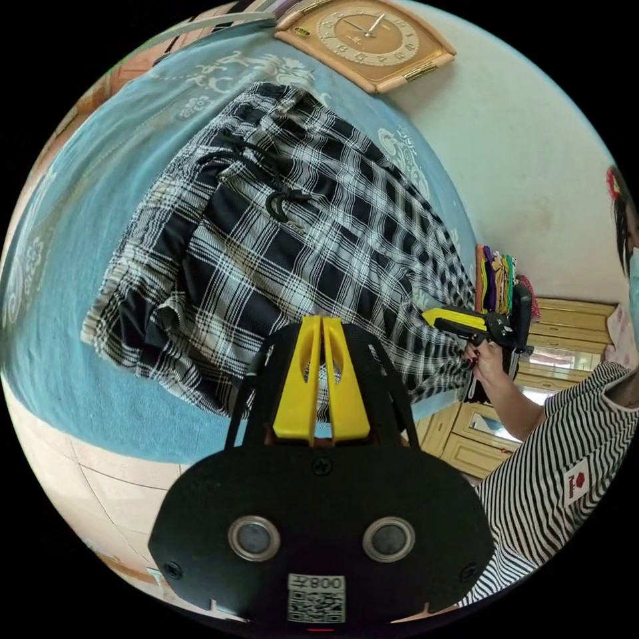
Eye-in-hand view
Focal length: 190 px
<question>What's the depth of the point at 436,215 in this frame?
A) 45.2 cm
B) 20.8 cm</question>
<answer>A</answer>
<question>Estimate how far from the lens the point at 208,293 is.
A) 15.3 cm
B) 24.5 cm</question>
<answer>A</answer>
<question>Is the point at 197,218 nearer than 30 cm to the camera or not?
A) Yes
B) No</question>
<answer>A</answer>
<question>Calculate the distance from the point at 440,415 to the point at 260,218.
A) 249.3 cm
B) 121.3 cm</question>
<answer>A</answer>
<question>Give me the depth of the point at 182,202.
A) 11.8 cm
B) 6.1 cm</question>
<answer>A</answer>
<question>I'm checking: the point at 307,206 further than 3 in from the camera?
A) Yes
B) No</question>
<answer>A</answer>
